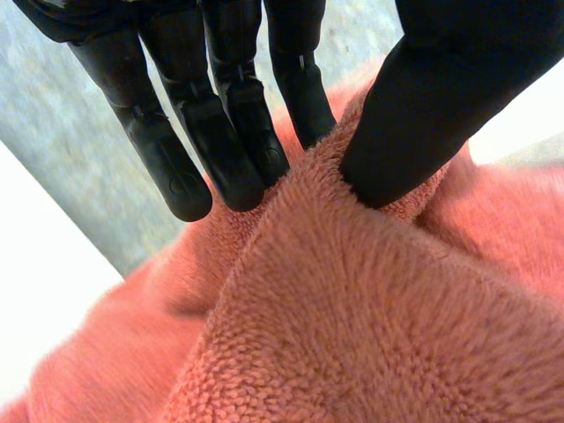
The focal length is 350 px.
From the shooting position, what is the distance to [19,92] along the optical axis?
0.416m

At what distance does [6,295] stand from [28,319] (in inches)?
1.12

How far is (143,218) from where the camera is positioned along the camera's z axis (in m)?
0.442

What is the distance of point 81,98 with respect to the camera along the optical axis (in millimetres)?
423

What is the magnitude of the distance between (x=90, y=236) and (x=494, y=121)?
51.4 cm

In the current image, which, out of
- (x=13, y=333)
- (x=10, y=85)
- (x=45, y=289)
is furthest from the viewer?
(x=10, y=85)

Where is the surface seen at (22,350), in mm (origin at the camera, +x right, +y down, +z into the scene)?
(-213, 111, 281)

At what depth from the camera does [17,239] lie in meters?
0.345

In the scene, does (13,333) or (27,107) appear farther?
(27,107)

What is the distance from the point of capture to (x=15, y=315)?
29.7cm

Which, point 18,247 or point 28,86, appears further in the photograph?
point 28,86

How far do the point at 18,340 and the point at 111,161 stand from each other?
22.7cm

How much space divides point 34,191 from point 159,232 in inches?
5.80

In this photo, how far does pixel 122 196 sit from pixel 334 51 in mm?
332

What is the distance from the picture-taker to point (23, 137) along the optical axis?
0.420m

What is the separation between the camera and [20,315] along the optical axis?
0.300 metres

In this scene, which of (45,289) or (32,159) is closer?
(45,289)

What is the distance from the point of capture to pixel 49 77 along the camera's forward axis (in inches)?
16.46

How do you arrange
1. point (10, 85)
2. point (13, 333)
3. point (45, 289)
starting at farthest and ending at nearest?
point (10, 85) → point (45, 289) → point (13, 333)

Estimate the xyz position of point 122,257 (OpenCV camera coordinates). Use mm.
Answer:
(-207, 56, 443)

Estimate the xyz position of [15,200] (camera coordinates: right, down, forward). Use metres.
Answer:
(-0.290, -0.015, 0.371)

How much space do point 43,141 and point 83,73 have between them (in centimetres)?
9.7

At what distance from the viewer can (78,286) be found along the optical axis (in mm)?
369
